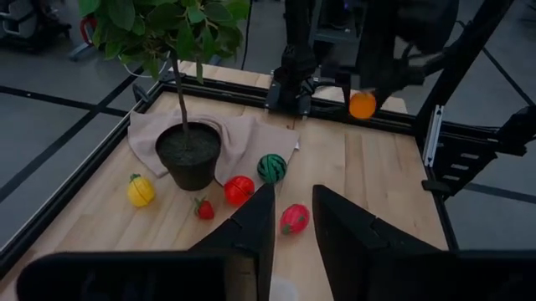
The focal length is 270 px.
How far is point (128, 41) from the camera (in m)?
0.315
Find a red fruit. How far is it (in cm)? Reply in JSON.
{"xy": [293, 221], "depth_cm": 47.7}
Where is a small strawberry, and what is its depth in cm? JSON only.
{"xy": [203, 207], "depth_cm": 50.0}
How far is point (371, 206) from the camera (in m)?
0.567
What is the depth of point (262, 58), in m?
2.723
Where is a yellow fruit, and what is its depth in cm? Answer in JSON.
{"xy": [140, 191], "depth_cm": 49.6}
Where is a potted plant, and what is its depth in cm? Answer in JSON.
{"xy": [149, 30], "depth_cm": 28.3}
